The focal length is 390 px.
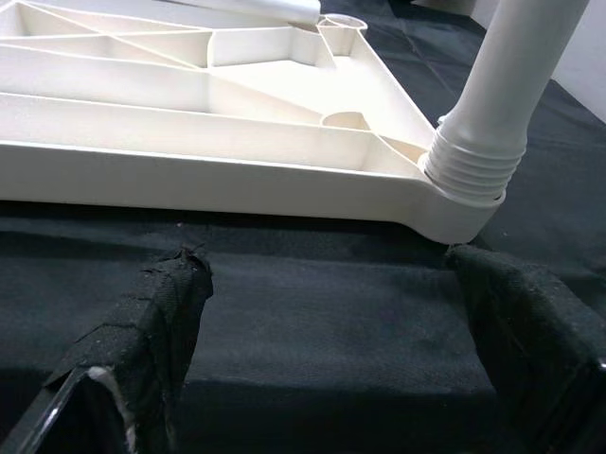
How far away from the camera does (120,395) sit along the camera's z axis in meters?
0.058

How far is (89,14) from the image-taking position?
0.303 meters

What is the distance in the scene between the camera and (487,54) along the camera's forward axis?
18.7 cm

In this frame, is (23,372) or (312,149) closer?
(23,372)

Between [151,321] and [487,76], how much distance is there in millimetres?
192

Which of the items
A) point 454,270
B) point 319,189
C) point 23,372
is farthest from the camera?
point 319,189

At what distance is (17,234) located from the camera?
18.0 centimetres

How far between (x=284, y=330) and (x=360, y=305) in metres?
0.040

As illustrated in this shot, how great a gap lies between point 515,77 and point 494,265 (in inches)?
5.54

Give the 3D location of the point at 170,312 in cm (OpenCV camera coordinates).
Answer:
(-2.5, 1.6, 7.3)

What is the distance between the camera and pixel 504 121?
0.632 ft

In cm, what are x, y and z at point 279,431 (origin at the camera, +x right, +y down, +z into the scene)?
(-1.0, 8.5, 15.8)

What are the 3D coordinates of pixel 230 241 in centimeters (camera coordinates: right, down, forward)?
(-3.8, 0.8, 19.9)

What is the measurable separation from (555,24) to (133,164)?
0.655 feet

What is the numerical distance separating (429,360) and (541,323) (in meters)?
0.113

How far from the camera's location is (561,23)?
167 millimetres

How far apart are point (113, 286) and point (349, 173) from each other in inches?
4.84

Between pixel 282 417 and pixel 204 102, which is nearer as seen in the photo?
pixel 282 417

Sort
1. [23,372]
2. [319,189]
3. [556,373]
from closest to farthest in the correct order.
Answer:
[556,373], [23,372], [319,189]

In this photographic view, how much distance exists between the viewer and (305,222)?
220 millimetres

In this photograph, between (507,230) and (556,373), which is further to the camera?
(507,230)

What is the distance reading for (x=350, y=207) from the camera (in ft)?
0.694

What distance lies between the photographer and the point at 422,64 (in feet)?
1.553
